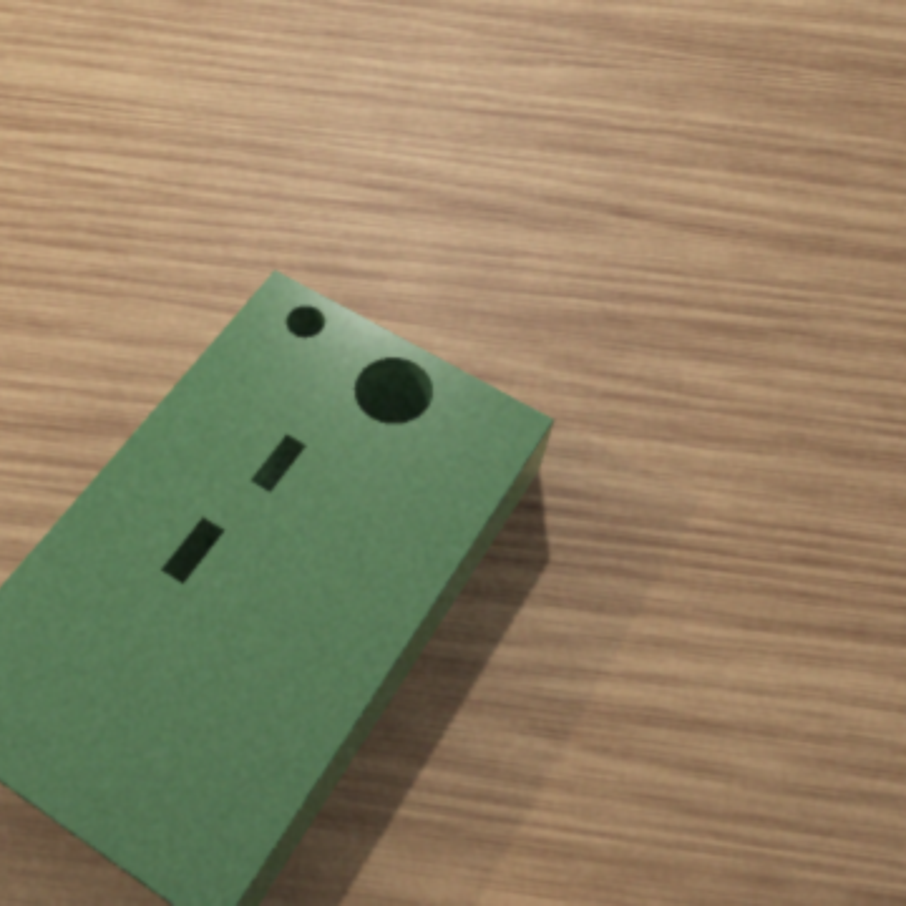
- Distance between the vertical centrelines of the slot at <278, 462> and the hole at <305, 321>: 6 cm
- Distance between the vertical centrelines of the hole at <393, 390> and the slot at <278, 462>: 5 cm
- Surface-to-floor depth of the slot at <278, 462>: 1 cm
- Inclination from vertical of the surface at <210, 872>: 90 degrees
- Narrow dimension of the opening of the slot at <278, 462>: 1 cm
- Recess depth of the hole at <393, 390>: 3 cm
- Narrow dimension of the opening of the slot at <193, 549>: 1 cm
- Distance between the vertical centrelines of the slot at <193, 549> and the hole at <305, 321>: 10 cm
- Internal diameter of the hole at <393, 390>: 3 cm
